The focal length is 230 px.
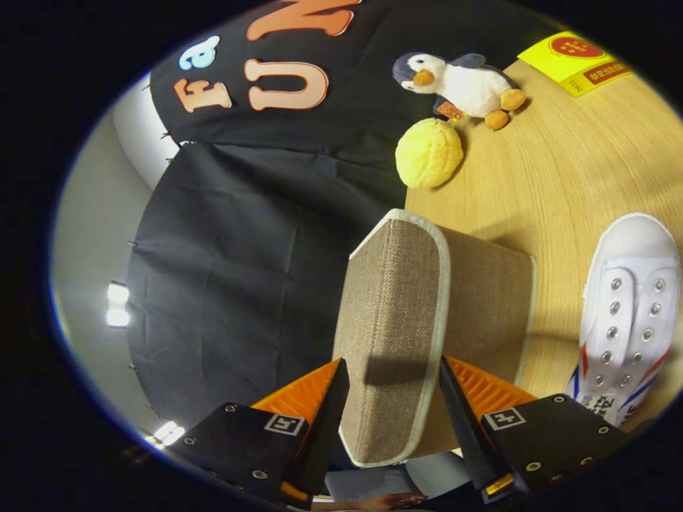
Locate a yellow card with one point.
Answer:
(578, 62)

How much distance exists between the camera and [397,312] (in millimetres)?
140

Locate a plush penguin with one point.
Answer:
(460, 84)

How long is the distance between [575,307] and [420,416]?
182 mm

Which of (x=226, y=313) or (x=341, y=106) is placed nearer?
(x=341, y=106)

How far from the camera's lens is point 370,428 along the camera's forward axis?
0.119 metres

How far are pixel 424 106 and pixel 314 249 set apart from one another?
755mm

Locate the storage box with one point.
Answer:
(396, 313)

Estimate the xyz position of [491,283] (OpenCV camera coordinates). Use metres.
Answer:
(0.130, 0.027, 0.172)

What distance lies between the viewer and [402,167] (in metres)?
0.469

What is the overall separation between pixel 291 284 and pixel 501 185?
32.60 inches

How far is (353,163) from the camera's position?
3.357 ft

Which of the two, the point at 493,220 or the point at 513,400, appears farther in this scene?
the point at 493,220

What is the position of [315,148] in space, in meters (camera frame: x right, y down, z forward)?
(-0.147, -0.581, 1.005)

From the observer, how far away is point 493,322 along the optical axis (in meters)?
0.165

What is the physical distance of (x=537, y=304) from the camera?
17.9cm

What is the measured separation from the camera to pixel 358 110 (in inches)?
27.82

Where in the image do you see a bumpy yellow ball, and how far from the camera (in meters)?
[428,153], 0.404 meters

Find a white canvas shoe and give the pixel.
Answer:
[627, 320]

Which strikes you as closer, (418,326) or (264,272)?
(418,326)

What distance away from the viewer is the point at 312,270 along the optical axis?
946 mm

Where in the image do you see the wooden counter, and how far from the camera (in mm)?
(567, 178), 155 mm

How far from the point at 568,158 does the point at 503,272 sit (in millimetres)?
190
